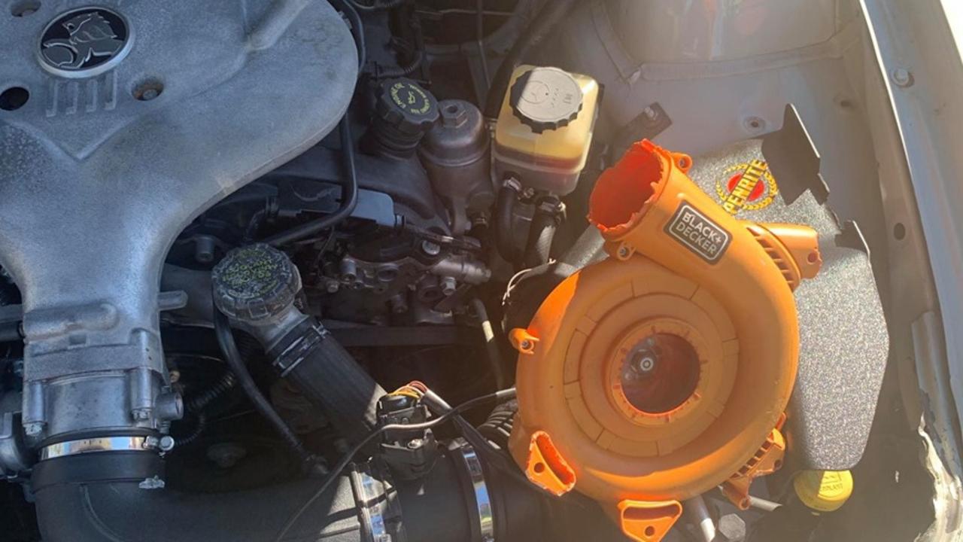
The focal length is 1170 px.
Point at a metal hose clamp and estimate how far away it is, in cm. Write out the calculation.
Pixel: (99, 446)
Edge pixels: (41, 450), (159, 441)
Apparent size = √((159 - 41)² + (450 - 441)²) = 118 px
Actual size ≈ 8.1 cm
Depth = focal length × actual size / apparent size = 1170 × 8.1 / 118 = 80.3 cm
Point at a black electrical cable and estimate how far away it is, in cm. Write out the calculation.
Pixel: (382, 430)
Edge pixels: (274, 540), (513, 388)
Apparent size = √((513 - 274)² + (540 - 388)²) = 283 px
Actual size ≈ 21.2 cm
Depth = focal length × actual size / apparent size = 1170 × 21.2 / 283 = 87.6 cm
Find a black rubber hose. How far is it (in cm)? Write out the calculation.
Pixel: (250, 384)
Edge pixels: (214, 311), (306, 461)
Apparent size = √((306 - 214)² + (461 - 311)²) = 176 px
Actual size ≈ 13.6 cm
Depth = focal length × actual size / apparent size = 1170 × 13.6 / 176 = 90.4 cm
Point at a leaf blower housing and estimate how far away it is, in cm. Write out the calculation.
Pixel: (660, 346)
Edge pixels: (605, 503), (715, 205)
Apparent size = √((715 - 605)² + (503 - 205)²) = 318 px
Actual size ≈ 23.4 cm
Depth = focal length × actual size / apparent size = 1170 × 23.4 / 318 = 86.1 cm
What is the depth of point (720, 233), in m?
0.836
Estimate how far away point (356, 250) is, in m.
1.002
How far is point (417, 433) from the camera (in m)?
0.875
